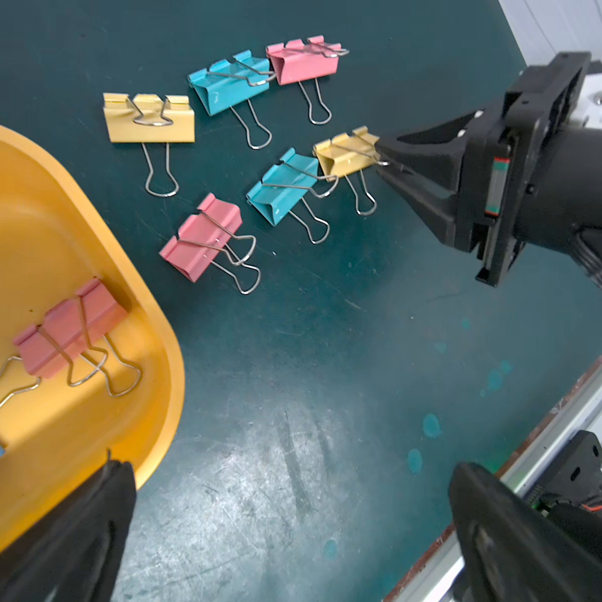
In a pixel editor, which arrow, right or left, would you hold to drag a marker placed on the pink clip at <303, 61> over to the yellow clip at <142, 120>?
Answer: Left.
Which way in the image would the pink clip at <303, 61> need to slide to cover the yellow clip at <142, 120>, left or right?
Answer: Left.
